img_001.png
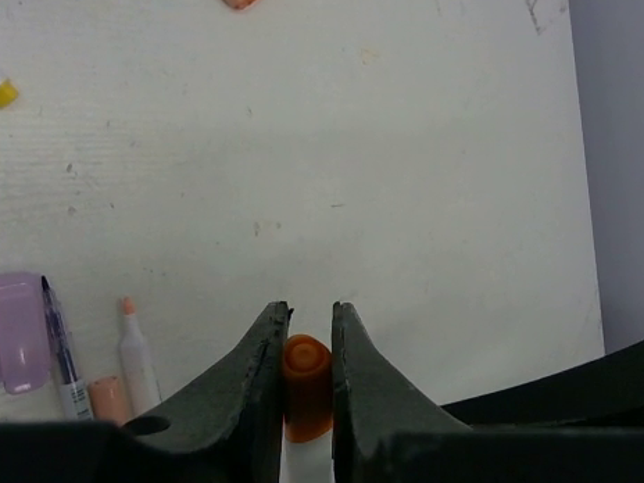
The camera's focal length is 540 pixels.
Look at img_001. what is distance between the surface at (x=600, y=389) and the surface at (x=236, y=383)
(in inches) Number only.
4.7

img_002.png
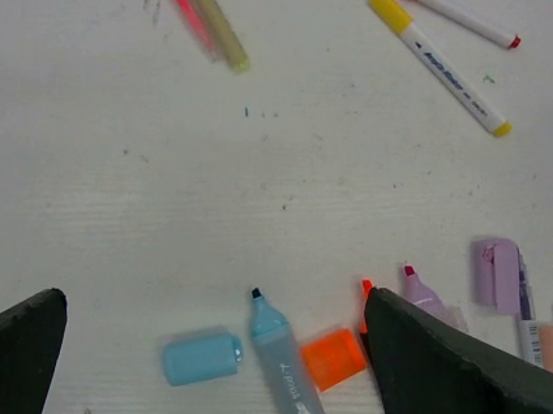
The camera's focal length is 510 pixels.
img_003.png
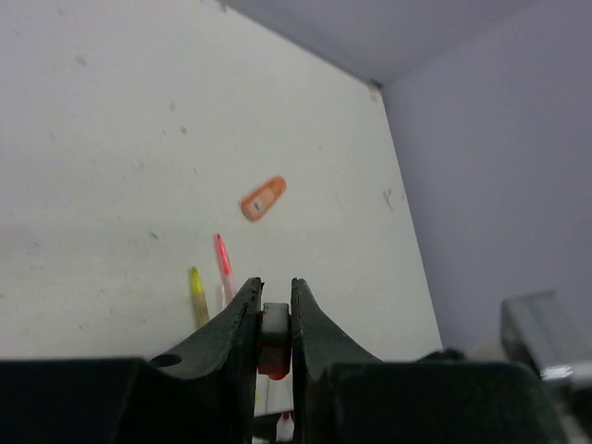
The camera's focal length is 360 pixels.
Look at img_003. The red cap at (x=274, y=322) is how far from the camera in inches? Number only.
4.5

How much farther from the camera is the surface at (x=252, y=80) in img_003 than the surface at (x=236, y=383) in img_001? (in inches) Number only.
15.9

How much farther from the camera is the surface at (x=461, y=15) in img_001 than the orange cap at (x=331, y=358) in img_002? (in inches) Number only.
6.0

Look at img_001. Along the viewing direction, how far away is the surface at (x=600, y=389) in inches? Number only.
6.3

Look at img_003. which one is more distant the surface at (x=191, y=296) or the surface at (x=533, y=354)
surface at (x=191, y=296)

